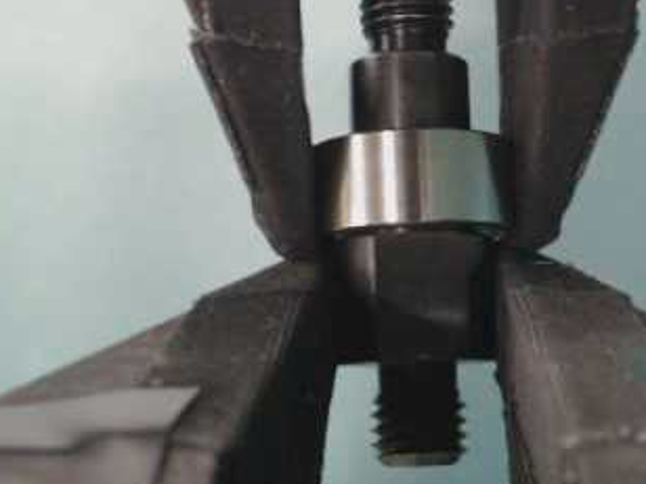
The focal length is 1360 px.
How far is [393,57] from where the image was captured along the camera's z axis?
0.517 ft

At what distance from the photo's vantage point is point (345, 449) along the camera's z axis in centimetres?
23.8

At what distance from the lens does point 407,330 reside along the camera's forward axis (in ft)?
0.50

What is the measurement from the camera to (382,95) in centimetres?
15.7

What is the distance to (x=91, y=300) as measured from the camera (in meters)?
0.26

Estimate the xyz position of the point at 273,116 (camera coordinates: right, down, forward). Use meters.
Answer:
(-0.004, -0.011, 0.124)

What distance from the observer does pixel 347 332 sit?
155 millimetres

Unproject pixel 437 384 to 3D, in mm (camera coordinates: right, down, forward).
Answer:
(13, 16, 155)

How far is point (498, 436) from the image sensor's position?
9.20 inches

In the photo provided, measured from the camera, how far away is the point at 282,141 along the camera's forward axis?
0.13 metres

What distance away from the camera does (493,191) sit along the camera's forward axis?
153mm

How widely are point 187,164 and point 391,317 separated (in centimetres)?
12.2

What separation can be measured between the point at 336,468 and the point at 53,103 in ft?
0.32

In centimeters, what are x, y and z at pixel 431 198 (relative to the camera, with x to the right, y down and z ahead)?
(1.2, -0.5, 15.0)
